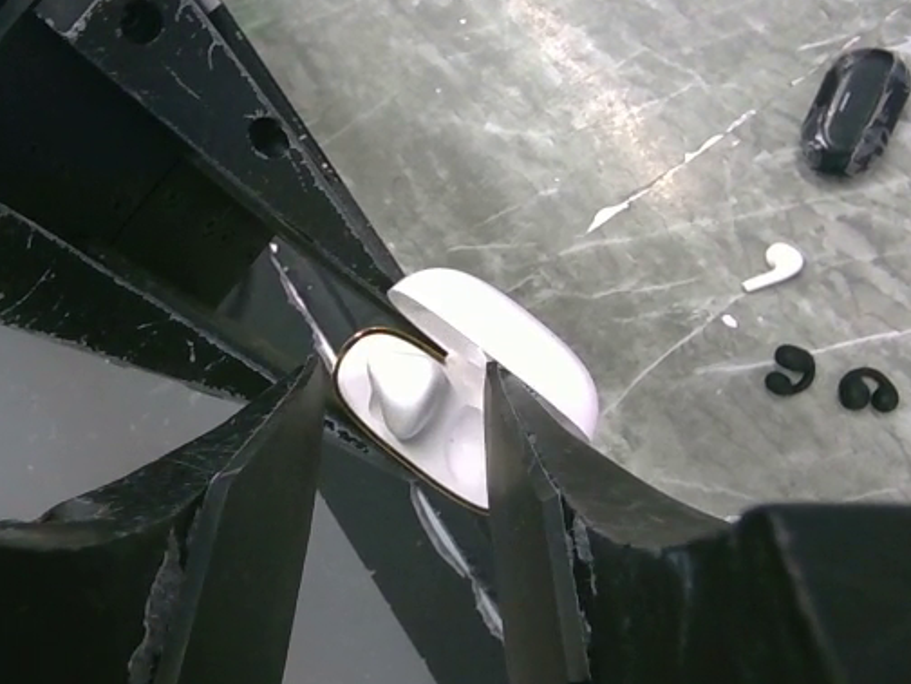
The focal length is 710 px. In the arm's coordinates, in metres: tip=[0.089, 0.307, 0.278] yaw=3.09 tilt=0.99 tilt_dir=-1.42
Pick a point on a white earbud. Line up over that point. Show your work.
White earbud: pixel (414, 389)
Spot straight below the gripper: (402, 382)
Gap right in the picture ~ 0.003 m
Gap up in the picture ~ -0.002 m
Picture right, in the arm's axes = (cos(yaw), sin(yaw)) = (cos(3.09), sin(3.09)) = (-0.999, 0.052)
Picture up, in the arm's axes = (-sin(yaw), cos(yaw)) = (-0.052, -0.999)
Move = gap right * picture right + gap up * picture up = 0.003 * (-0.999, 0.052) + (-0.002) * (-0.052, -0.999) = (-0.003, 0.002) m
New position = tip + move = (0.089, 0.307) + (-0.003, 0.002) = (0.086, 0.309) m
Length of the move = sqrt((-0.003)**2 + 0.002**2) = 0.004 m
Already lined up (within 0.02 m)? 0.004 < 0.02, so yes
